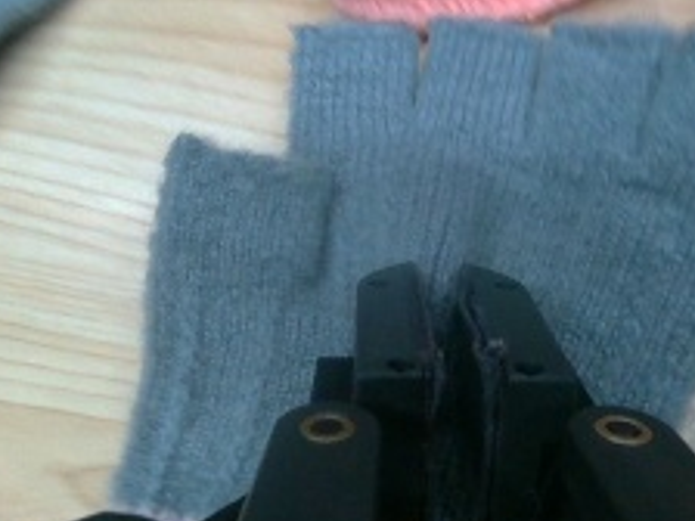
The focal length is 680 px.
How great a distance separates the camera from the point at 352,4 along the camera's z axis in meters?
0.157

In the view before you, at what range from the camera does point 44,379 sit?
0.144 metres

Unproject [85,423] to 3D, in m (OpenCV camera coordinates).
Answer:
(-0.054, 0.034, 0.138)

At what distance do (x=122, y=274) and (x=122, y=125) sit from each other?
4.1 centimetres

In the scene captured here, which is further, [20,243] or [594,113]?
[20,243]

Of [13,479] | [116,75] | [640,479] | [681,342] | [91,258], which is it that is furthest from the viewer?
[116,75]

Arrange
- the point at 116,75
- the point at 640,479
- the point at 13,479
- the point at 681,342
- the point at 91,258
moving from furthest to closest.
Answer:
1. the point at 116,75
2. the point at 91,258
3. the point at 13,479
4. the point at 681,342
5. the point at 640,479

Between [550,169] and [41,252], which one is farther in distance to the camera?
[41,252]

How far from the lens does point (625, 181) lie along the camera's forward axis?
0.098m

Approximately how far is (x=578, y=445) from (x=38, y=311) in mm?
127

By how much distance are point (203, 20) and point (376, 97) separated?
92 mm

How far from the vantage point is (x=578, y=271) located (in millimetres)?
98

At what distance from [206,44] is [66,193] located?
5.2 cm

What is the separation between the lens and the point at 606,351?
96mm

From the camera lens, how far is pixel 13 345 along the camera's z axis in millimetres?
148

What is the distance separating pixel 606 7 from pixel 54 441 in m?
0.161

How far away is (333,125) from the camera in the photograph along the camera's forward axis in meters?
0.111

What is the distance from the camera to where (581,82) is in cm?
10.4

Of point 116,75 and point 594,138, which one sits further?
point 116,75

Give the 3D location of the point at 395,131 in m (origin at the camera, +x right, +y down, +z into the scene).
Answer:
(0.008, -0.020, 0.108)

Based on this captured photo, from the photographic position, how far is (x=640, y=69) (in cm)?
10.1

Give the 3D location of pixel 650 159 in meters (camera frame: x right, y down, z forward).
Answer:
(0.044, -0.015, 0.097)
